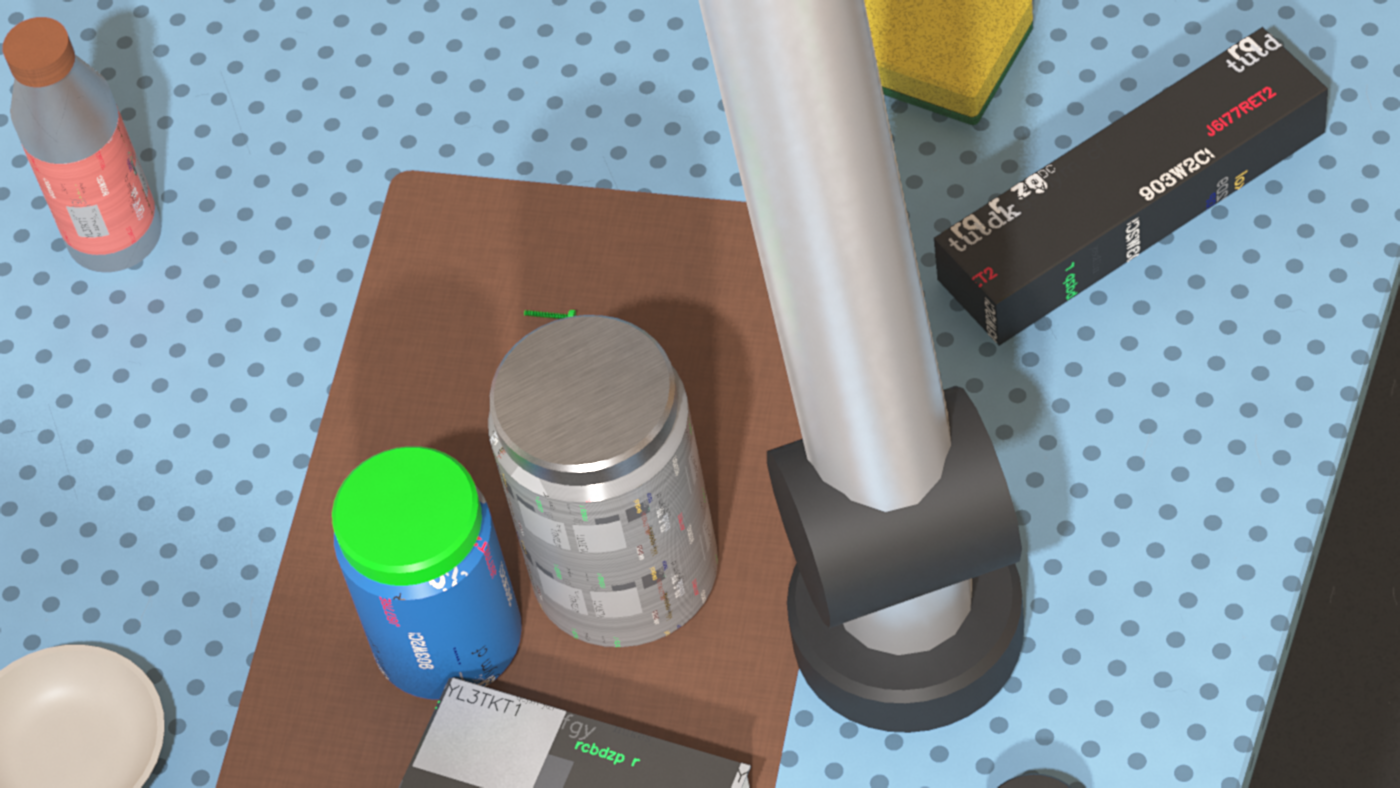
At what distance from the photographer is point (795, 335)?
141.2 centimetres

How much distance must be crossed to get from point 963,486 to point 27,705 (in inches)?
17.30

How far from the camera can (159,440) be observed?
5.535ft

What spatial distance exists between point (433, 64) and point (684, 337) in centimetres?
21.1

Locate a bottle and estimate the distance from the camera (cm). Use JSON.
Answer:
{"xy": [79, 149], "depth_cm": 166.4}

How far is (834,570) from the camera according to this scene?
4.796 ft

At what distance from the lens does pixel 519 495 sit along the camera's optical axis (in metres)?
1.512

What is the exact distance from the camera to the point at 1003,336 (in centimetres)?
166.1

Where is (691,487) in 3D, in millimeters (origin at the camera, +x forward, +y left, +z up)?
(1535, 4, -39)

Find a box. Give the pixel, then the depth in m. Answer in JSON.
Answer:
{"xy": [1130, 185], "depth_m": 1.663}

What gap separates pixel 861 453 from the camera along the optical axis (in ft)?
4.730

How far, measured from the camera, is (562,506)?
1498mm

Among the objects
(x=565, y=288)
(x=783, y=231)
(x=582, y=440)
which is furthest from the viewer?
(x=565, y=288)

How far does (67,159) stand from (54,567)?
7.33 inches

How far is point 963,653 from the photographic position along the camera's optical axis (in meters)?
1.542

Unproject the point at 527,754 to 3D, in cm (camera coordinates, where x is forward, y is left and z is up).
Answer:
(154.0, 7.3, -15.2)

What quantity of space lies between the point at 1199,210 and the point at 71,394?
20.96 inches

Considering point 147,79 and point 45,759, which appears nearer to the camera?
point 45,759

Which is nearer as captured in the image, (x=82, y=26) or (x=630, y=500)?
(x=630, y=500)
